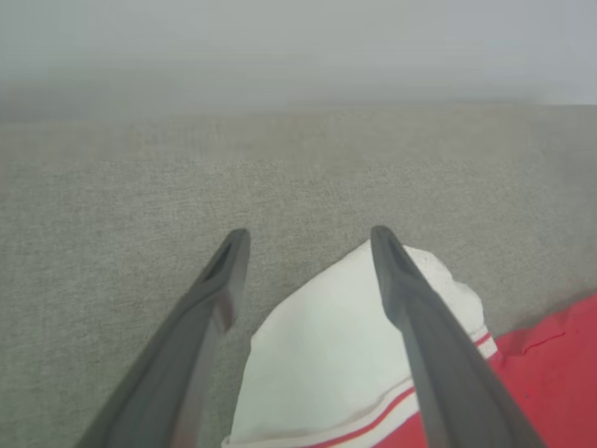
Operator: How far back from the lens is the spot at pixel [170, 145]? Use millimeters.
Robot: Roughly 233 mm.
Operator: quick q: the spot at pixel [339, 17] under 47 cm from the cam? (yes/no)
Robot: yes
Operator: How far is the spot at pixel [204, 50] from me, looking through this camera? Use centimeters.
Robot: Maybe 33.8 cm.
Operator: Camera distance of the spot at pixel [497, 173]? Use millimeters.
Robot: It's 280 mm away.
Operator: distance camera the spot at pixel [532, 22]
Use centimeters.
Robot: The camera is 36.8 cm from the spot at pixel [532, 22].
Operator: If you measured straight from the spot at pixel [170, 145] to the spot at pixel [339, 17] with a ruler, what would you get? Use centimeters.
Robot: It's about 23.9 cm.
